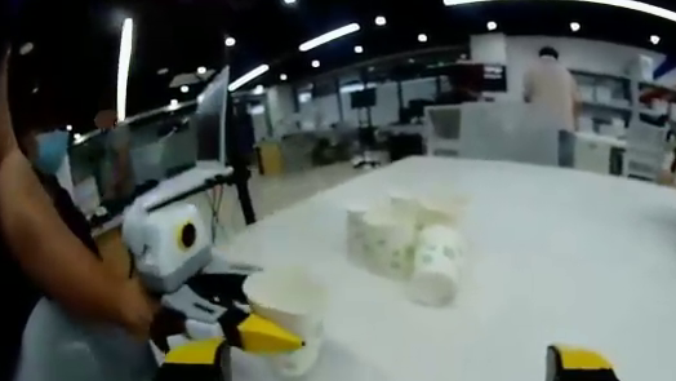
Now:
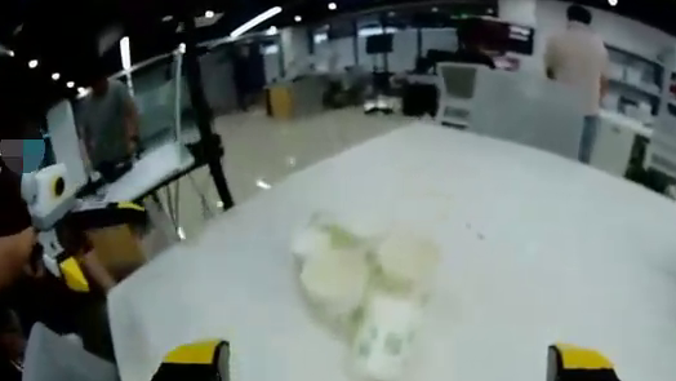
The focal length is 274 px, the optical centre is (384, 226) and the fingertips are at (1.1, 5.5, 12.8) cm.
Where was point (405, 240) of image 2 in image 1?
[438, 198]
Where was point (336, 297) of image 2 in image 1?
[394, 227]
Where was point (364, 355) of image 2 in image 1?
[427, 262]
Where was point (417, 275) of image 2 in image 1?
[456, 213]
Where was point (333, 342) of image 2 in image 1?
[390, 282]
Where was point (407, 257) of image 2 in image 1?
[443, 203]
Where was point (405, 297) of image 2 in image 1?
[450, 227]
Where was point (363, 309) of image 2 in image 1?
[414, 247]
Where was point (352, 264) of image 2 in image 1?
[401, 208]
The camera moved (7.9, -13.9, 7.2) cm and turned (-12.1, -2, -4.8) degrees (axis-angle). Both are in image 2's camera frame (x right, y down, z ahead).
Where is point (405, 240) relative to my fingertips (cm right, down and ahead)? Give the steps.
Match in image 1: (438, 198)
Lens distortion: small
Without the rotation = (438, 198) rotated by (12.1, 2, 4.8) degrees = (455, 142)
Shift in y = 142 − 240 = -98 px
Pixels from centre = 142 − 226 = -84 px
Depth = (focal length × move down − pixels from centre × move ahead) / shift = (274 × (-13.9) − (-84) × 7.2) / (-98) = (-3808.6 − (-604.8)) / (-98) = -3203.8 / (-98) = 32.7 cm
Right of the camera = (x − centre x) × depth / focal length = (405 − 384) × 32.7 / 274 = 2.5 cm
Down from the camera = (y − centre y) × depth / focal length = (240 − 226) × 32.7 / 274 = 1.7 cm
Offset = (right, down, depth) − fingertips = (2.5, 1.7, 32.7) − (1.1, 5.5, 12.8) = (1.4, -3.8, 19.9) cm
Between the fingers? no
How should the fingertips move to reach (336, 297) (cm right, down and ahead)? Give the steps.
Match in image 1: (394, 227)
Lens distortion: small
Without the rotation = (394, 227) rotated by (12.1, 2, 4.8) degrees = (406, 170)
Shift in y = 170 − 297 = -127 px
Pixels from centre = 170 − 226 = -56 px
Depth = (focal length × move down − pixels from centre × move ahead) / shift = (274 × (-13.9) − (-56) × 7.2) / (-127) = (-3808.6 − (-403.2)) / (-127) = -3405.4 / (-127) = 26.8 cm
Right of the camera ≈ -4.9 cm
Down from the camera ≈ 7.2 cm
Offset = (right, down, depth) − fingertips = (-4.9, 7.2, 26.8) − (1.1, 5.5, 12.8) = (-6.0, 1.7, 14.0) cm
Between the fingers? no
